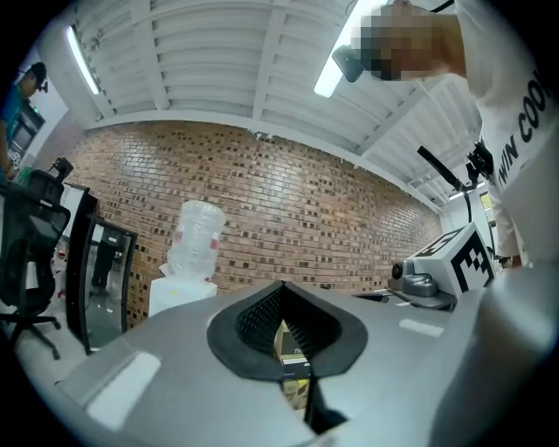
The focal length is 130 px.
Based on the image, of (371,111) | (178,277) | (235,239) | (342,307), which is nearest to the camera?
(342,307)

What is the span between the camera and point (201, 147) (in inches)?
43.90

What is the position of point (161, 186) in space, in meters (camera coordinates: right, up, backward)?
(-1.073, 0.310, -0.921)

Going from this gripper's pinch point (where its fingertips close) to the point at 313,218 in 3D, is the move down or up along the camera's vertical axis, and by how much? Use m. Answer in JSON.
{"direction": "up", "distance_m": 0.074}

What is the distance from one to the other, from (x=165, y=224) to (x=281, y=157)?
1.248 meters

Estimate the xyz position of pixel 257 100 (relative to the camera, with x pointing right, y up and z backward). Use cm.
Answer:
(-27.6, 138.8, -119.7)

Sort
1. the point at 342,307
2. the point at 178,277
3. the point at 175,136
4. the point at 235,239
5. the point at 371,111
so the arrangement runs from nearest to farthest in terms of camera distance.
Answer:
the point at 342,307, the point at 178,277, the point at 235,239, the point at 175,136, the point at 371,111

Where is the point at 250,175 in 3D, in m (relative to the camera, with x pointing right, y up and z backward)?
(-0.284, 0.423, -1.161)

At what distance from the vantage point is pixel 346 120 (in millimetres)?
1426

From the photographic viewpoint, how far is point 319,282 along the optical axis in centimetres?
104.9

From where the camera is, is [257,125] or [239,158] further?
[257,125]

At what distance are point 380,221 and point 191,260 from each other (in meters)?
1.920

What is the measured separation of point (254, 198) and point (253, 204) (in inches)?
2.25

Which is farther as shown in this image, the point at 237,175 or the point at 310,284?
the point at 237,175

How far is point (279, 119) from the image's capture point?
5.046 ft

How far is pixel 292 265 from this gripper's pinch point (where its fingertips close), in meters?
0.979

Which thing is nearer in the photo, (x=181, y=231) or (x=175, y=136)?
(x=181, y=231)

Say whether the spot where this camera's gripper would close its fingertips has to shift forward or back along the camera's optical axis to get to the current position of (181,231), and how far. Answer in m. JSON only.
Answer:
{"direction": "forward", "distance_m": 0.469}

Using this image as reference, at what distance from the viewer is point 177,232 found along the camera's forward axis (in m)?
0.582

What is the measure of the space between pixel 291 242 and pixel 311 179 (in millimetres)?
694

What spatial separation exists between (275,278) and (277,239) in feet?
1.025

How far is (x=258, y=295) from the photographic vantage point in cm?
8.2

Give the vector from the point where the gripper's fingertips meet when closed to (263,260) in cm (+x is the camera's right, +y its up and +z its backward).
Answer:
(-14.6, -25.5, -88.1)

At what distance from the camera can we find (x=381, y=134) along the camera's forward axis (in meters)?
1.357

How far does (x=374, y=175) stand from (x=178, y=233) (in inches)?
92.14

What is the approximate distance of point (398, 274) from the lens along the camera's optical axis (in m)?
0.122

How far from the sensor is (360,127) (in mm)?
1456
